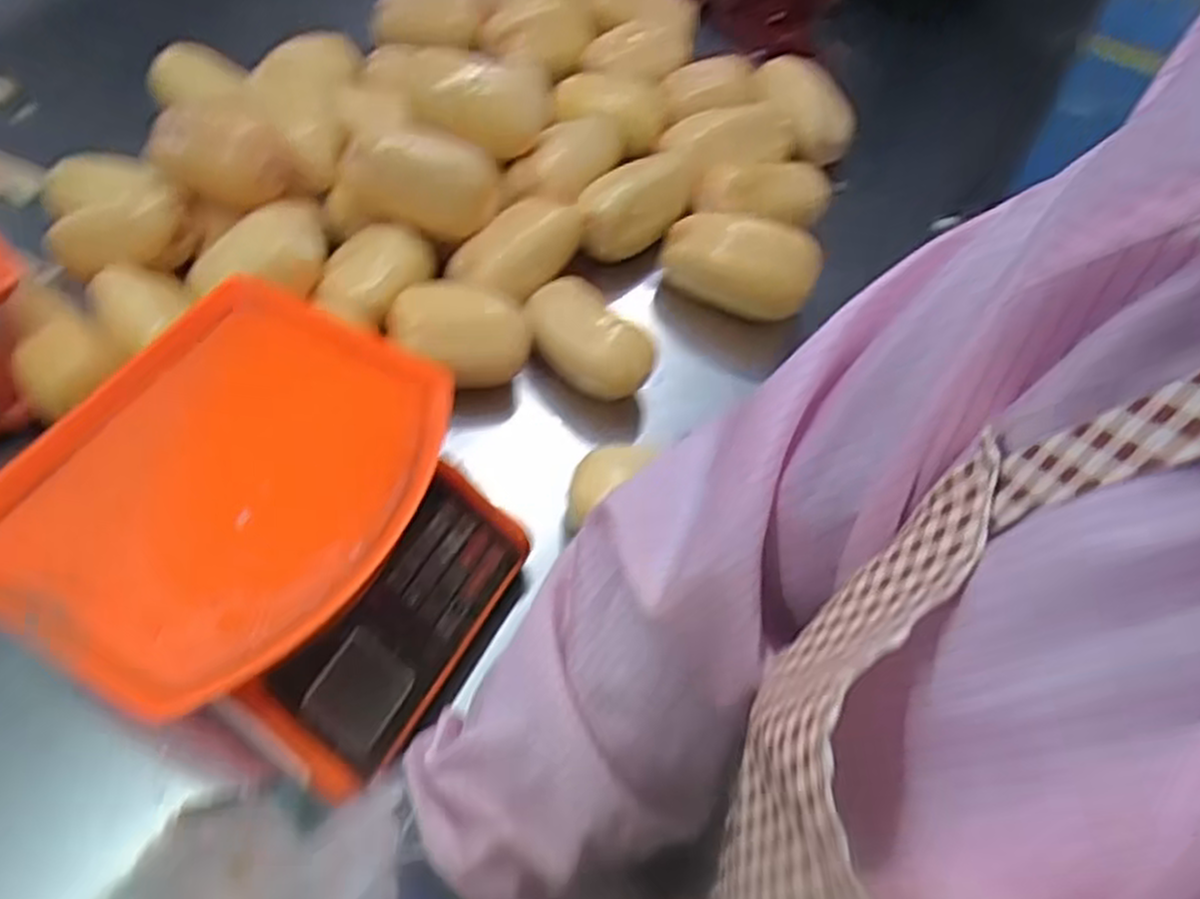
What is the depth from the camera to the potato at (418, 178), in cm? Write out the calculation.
Edges: (347, 157), (496, 210)
Real size across the line of sight ≈ 14.0 cm
Size in pixels = √((496 - 347)² + (210 - 157)²) = 158 px
Focal length ≈ 790 px
Distance from the camera = focal length · real size / size in pixels = 790 · 14.0 / 158 = 70.0 cm
